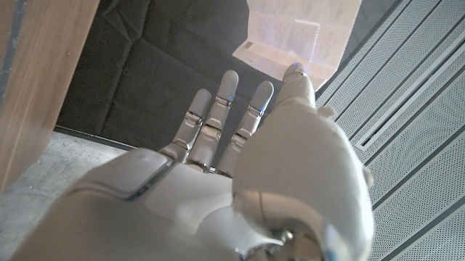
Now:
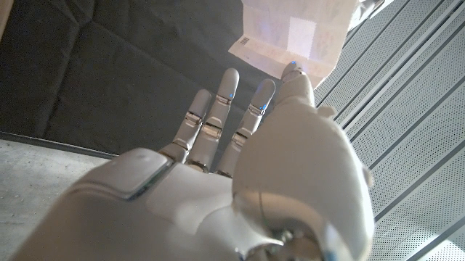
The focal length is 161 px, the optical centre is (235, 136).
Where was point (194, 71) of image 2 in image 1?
[221, 77]
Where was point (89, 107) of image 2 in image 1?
[134, 110]
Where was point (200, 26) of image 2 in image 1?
[227, 36]
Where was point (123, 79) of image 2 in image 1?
[162, 85]
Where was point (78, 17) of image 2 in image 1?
[132, 37]
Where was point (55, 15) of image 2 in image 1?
[116, 36]
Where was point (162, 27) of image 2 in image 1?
[195, 39]
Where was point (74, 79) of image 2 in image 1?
[125, 86]
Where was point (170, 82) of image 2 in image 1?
[200, 87]
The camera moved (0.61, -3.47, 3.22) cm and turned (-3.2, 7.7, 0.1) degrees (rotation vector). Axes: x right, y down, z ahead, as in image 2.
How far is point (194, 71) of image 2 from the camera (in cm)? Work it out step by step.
In image 1: (221, 77)
Lens distortion: small, but non-square pixels can throw off triangulation
Estimated depth ≈ 55.6 cm
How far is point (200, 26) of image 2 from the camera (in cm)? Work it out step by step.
In image 1: (227, 36)
Lens distortion: small, but non-square pixels can throw off triangulation
Estimated depth ≈ 49.0 cm
